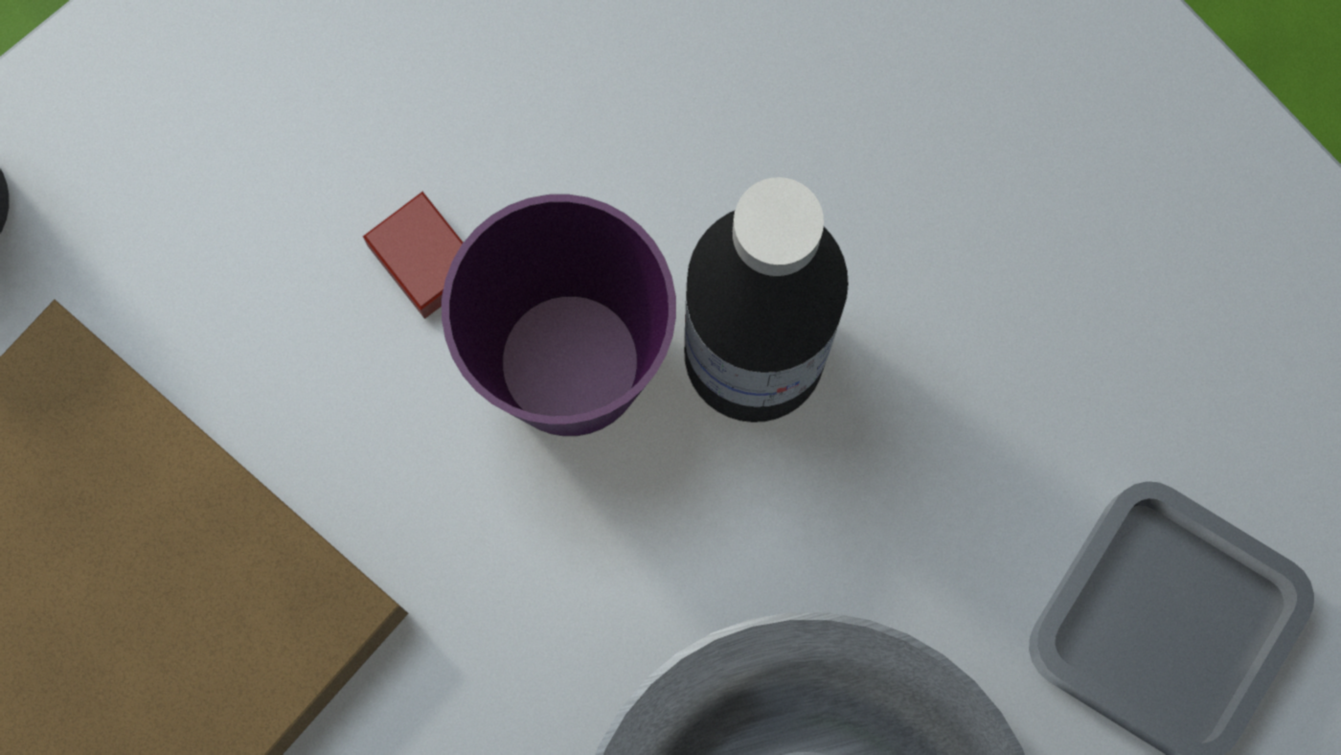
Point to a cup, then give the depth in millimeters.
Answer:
(559, 311), 1061 millimeters

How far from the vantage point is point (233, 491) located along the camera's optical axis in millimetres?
1014

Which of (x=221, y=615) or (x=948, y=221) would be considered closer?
(x=221, y=615)

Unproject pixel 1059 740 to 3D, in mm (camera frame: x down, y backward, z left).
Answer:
(150, -1033, -161)

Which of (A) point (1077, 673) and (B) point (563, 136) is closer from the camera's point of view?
(A) point (1077, 673)

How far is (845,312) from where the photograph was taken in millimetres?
1065

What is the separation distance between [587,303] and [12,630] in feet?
0.889

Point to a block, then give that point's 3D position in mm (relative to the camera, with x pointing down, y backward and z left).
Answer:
(416,251), at (-53, -1049, 107)

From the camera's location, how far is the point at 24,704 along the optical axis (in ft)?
3.274

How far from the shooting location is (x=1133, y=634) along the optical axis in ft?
3.405

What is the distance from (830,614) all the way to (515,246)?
7.61 inches

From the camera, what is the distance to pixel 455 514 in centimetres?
104.9

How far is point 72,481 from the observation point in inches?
39.93

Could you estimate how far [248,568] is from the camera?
1008 millimetres

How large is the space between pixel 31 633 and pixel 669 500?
265 mm

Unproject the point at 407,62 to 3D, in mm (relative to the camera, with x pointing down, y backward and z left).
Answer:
(-137, -1085, 114)

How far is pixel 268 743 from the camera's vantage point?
99.5 cm

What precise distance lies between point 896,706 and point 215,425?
0.308m
